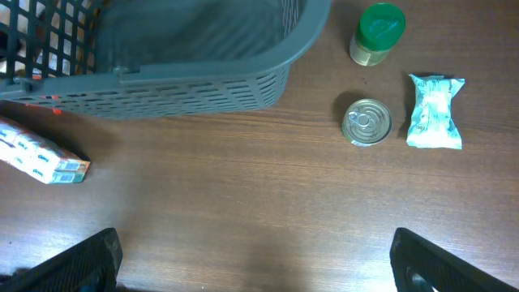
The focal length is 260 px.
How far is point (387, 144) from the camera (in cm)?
45.1
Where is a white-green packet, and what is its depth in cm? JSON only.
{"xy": [435, 112], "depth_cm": 41.8}
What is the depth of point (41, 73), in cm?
39.1
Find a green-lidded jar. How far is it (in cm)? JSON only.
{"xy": [378, 32], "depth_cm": 39.1}
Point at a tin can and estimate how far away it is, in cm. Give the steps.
Position in the image: (367, 122)
Edges: (342, 122), (391, 122)
Apparent size = 391 − 342 = 49 px
Physical size ≈ 7.7 cm
Distance = focal length × physical size / apparent size = 260 × 7.7 / 49 = 40.9 cm
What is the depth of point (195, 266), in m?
0.47
